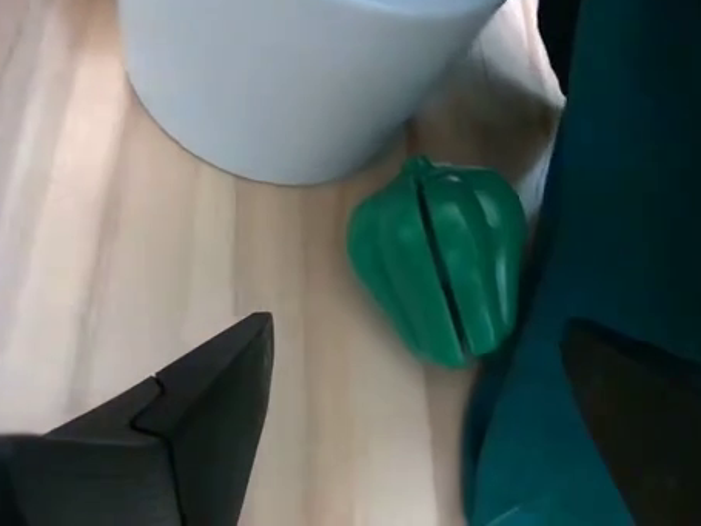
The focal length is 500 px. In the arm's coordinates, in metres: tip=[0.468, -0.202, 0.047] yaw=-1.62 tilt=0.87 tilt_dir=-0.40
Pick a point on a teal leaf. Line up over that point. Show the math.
Teal leaf: at (695, 173)
Where the gripper would land: (345, 375)
Error right in the image ≈ 0.040 m
Error up in the image ≈ 0.027 m
Image right, in the arm's axes = (cos(yaw), sin(yaw)) = (cos(-1.62), sin(-1.62)) = (-0.049, -0.999)
Image up, in the arm's axes = (-sin(yaw), cos(yaw)) = (0.999, -0.049)
Move = error right × image right + error up × image up = 0.040 × (-0.049, -0.999) + 0.027 × (0.999, -0.049) = (0.025, -0.041) m
New position = tip + move = (0.468, -0.202) + (0.025, -0.041) = (0.493, -0.243) m
Length of the move = √(0.025² + (-0.041)²) = 0.048 m
Already lined up (within 0.02 m)? 0.048 ≥ 0.02, so no
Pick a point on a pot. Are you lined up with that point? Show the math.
Pot: at (302, 64)
Where the gripper would land: (345, 375)
Error right in the image ≈ -0.034 m
Error up in the image ≈ 0.052 m
Image right, in the arm's axes = (cos(yaw), sin(yaw)) = (cos(-1.62), sin(-1.62)) = (-0.049, -0.999)
Image up, in the arm's axes = (-sin(yaw), cos(yaw)) = (0.999, -0.049)
Move = error right × image right + error up × image up = -0.034 × (-0.049, -0.999) + 0.052 × (0.999, -0.049) = (0.054, 0.031) m
New position = tip + move = (0.468, -0.202) + (0.054, 0.031) = (0.522, -0.171) m
Length of the move = √(0.054² + 0.031²) = 0.062 m
Lined up (within 0.02 m)? 0.062 ≥ 0.02, so no
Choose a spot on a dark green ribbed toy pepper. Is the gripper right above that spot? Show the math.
Dark green ribbed toy pepper: at (436, 259)
Where the gripper would land: (345, 375)
Error right in the image ≈ 0.010 m
Error up in the image ≈ 0.023 m
Image right, in the arm's axes = (cos(yaw), sin(yaw)) = (cos(-1.62), sin(-1.62)) = (-0.049, -0.999)
Image up, in the arm's axes = (-sin(yaw), cos(yaw)) = (0.999, -0.049)
Move = error right × image right + error up × image up = 0.010 × (-0.049, -0.999) + 0.023 × (0.999, -0.049) = (0.022, -0.011) m
New position = tip + move = (0.468, -0.202) + (0.022, -0.011) = (0.490, -0.213) m
Length of the move = √(0.022² + (-0.011)²) = 0.025 m
Lined up (within 0.02 m)? 0.025 ≥ 0.02, so no
